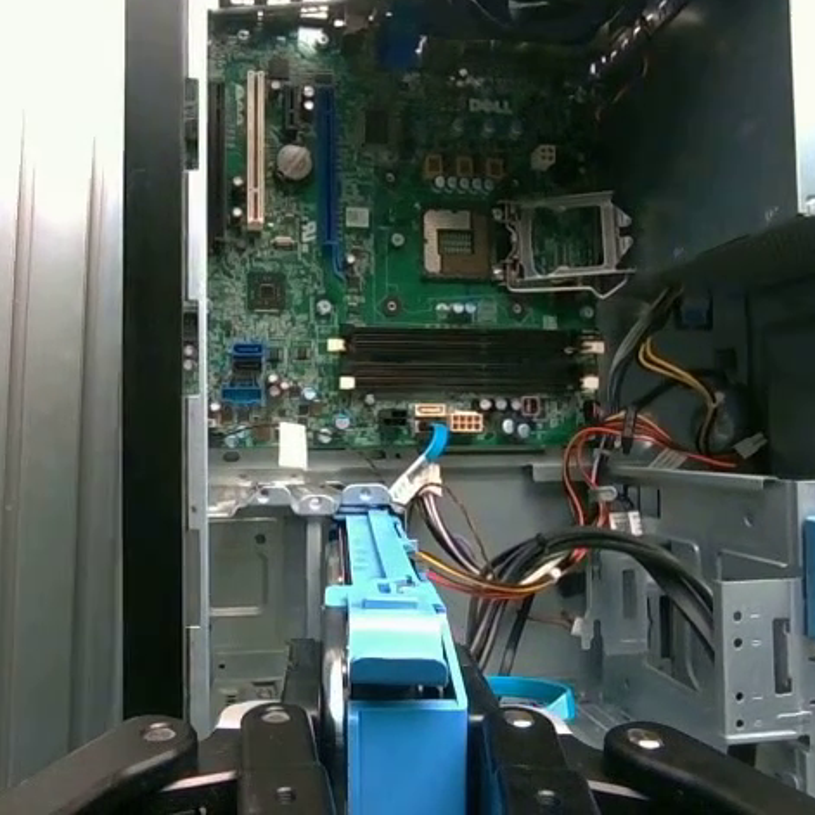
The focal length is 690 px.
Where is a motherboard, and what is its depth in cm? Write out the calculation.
Position in the image: (378, 196)
Opposite edges: (405, 445), (407, 71)
Apparent span = √((407 − 405)² + (445 − 71)²) = 374 px
True span ≈ 21.8 cm
Distance = focal length × true span ÷ apparent span = 690 × 21.8 ÷ 374 = 40.2 cm
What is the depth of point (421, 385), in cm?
38.7
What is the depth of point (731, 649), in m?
0.254
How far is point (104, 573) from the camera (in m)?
0.383
